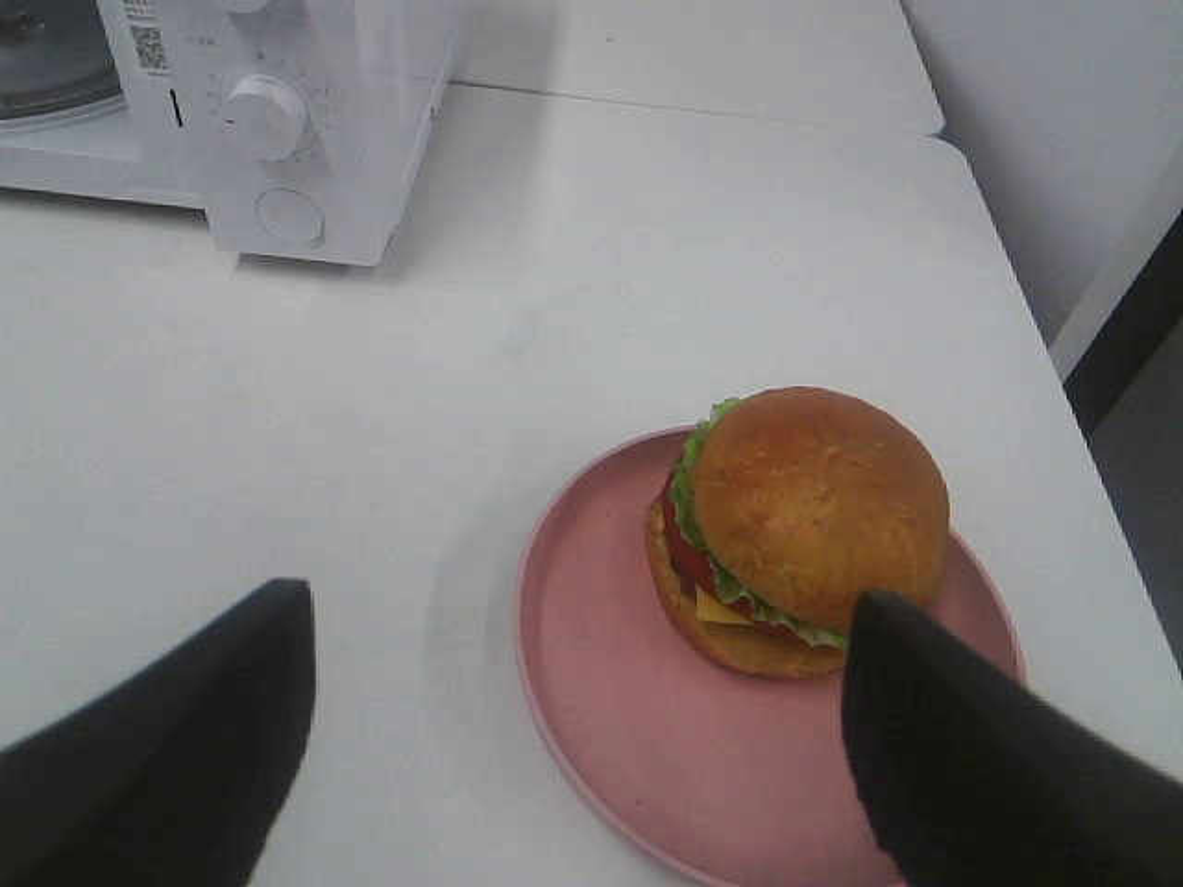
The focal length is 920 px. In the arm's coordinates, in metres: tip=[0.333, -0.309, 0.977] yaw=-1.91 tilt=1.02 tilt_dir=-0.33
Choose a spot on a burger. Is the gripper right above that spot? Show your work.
Burger: pixel (799, 529)
Going straight down, the gripper lands: below the image
Gap right in the image ≈ 0.078 m
Gap up in the image ≈ 0.116 m
Image right, in the arm's axes = (cos(yaw), sin(yaw)) = (cos(-1.91), sin(-1.91)) = (-0.333, -0.943)
Image up, in the arm's axes = (-sin(yaw), cos(yaw)) = (0.943, -0.333)
Move = gap right × image right + gap up × image up = 0.078 × (-0.333, -0.943) + 0.116 × (0.943, -0.333) = (0.083, -0.112) m
New position = tip + move = (0.333, -0.309) + (0.083, -0.112) = (0.416, -0.421) m
Distance to move = √(0.083² + (-0.112)²) = 0.139 m
Lined up (within 0.02 m)? 0.139 ≥ 0.02, so no
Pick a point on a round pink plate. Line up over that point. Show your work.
Round pink plate: pixel (610, 686)
Going straight down, the gripper lands: below the image
Gap right in the image ≈ 0.012 m
Gap up in the image ≈ 0.088 m
Image right, in the arm's axes = (cos(yaw), sin(yaw)) = (cos(-1.91), sin(-1.91)) = (-0.333, -0.943)
Image up, in the arm's axes = (-sin(yaw), cos(yaw)) = (0.943, -0.333)
Move = gap right × image right + gap up × image up = 0.012 × (-0.333, -0.943) + 0.088 × (0.943, -0.333) = (0.079, -0.041) m
New position = tip + move = (0.333, -0.309) + (0.079, -0.041) = (0.412, -0.350) m
Distance to move = √(0.079² + (-0.041)²) = 0.089 m
Lined up before moving (within 0.02 m)? 0.089 ≥ 0.02, so no
